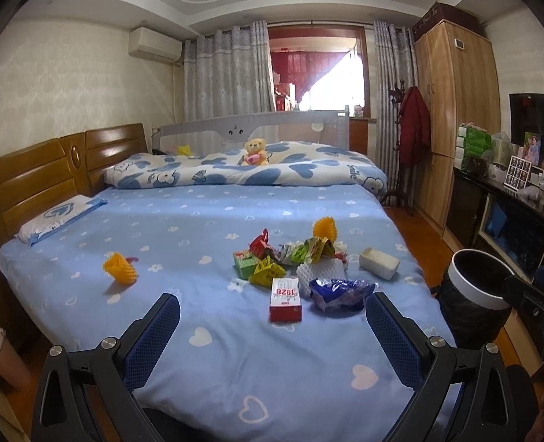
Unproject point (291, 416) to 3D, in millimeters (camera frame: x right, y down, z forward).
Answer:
(22, 221, 189)

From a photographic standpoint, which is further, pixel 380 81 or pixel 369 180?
pixel 380 81

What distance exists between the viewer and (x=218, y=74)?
223.3 cm

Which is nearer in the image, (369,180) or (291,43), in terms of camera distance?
(369,180)

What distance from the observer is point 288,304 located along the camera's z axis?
326 millimetres

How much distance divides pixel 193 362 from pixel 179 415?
8.7cm

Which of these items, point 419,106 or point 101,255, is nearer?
point 101,255

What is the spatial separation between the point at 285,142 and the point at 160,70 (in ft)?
6.049

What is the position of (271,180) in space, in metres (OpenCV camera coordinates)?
(-0.004, -0.216, 1.224)

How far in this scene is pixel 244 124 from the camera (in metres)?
1.780

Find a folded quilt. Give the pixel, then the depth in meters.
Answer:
[241,169], 1.309 meters

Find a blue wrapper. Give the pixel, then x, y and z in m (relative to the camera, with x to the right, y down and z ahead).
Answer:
(339, 293), at (0.103, 0.109, 0.327)

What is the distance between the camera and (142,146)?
6.298 ft

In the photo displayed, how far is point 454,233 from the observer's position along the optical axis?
1.357 m

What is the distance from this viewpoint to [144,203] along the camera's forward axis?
108.6 centimetres

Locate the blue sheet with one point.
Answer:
[233,363]

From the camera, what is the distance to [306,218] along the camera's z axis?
75.7 centimetres

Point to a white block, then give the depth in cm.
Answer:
(378, 262), 40.2 cm

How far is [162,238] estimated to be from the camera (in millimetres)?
684

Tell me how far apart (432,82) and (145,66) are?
2890 mm

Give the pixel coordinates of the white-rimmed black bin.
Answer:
[475,290]

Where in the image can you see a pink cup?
(3,360)

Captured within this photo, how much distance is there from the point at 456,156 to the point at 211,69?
2674mm
